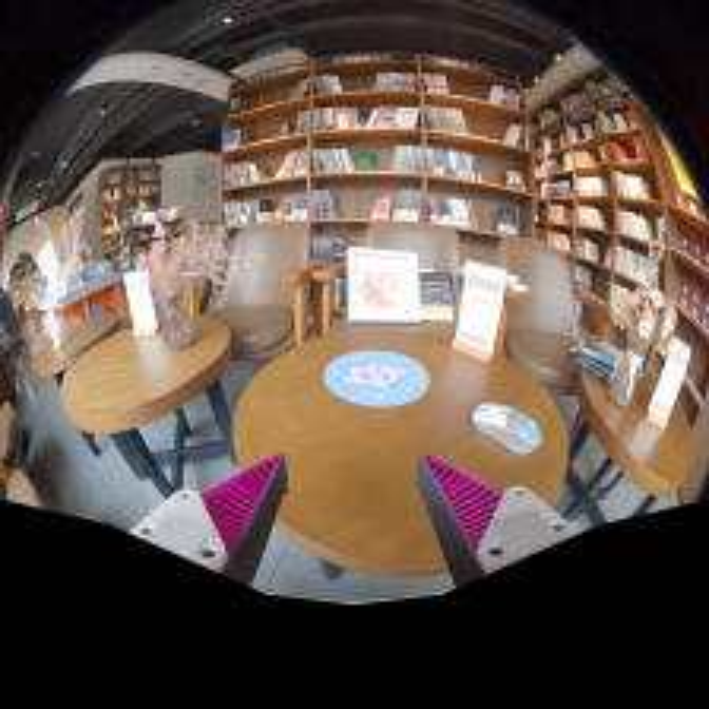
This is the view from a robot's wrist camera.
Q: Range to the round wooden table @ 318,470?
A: 33.5 centimetres.
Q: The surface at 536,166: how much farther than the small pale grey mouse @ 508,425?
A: 222.3 centimetres.
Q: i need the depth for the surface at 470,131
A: 159.4 centimetres.
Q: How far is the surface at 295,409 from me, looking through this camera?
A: 44.2 centimetres.
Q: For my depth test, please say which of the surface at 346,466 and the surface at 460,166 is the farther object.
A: The surface at 460,166.
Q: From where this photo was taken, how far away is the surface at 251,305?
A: 129.1 centimetres.
